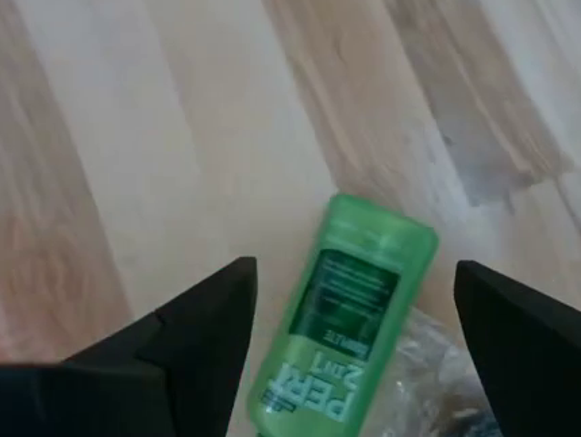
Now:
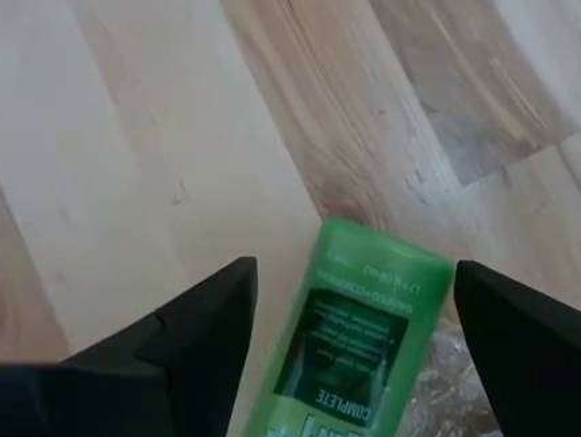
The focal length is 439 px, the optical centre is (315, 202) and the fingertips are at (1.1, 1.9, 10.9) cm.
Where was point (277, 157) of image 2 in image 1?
[317, 170]
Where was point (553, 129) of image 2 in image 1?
[553, 165]
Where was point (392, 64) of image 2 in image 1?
[420, 102]
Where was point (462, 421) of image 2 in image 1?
[439, 402]
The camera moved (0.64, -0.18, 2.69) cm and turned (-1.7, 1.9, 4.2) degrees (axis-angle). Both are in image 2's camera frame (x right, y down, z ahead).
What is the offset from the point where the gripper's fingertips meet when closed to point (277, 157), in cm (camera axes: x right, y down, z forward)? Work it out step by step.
In image 1: (317, 170)
Lens distortion: small
With the camera's turn undone = (317, 170) rotated by (1.7, -1.9, -4.2) degrees = (300, 157)
Shift in x = 300 - 277 = 23 px
Pixels from centre = 300 - 315 = -15 px
Depth = (focal length · move right - pixels from centre · move ahead) / shift = (439 · 0.64 - (-15) · 2.69) / 23 = (280.96 - (-40.35)) / 23 = 321.31 / 23 = 14.0 cm
Right of the camera = (x - centre x) · depth / focal length = (277 - 315) · 14.0 / 439 = -1.2 cm
Down from the camera = (y - centre y) · depth / focal length = (157 - 202) · 14.0 / 439 = -1.4 cm
From the fingertips = (right, down, depth) - fingertips = (-1.2, -1.4, 14.0) - (1.1, 1.9, 10.9) = (-2.3, -3.3, 3.1) cm
Between the fingers? no
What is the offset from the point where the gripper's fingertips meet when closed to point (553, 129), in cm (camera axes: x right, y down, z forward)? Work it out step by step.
In image 1: (553, 165)
Lens distortion: small
With the camera's turn undone = (553, 165) rotated by (1.7, -1.9, -4.2) degrees = (532, 136)
Shift in x = 532 - 553 = -21 px
Pixels from centre = 532 - 315 = 217 px
Depth = (focal length · move right - pixels from centre · move ahead) / shift = (439 · 0.64 - 217 · 2.69) / (-21) = (280.96 - 583.73) / (-21) = -302.77 / (-21) = 14.4 cm
Right of the camera = (x - centre x) · depth / focal length = (553 - 315) · 14.4 / 439 = 7.8 cm
Down from the camera = (y - centre y) · depth / focal length = (129 - 202) · 14.4 / 439 = -2.4 cm
From the fingertips = (right, down, depth) - fingertips = (7.8, -2.4, 14.4) - (1.1, 1.9, 10.9) = (6.7, -4.3, 3.5) cm
Between the fingers? no
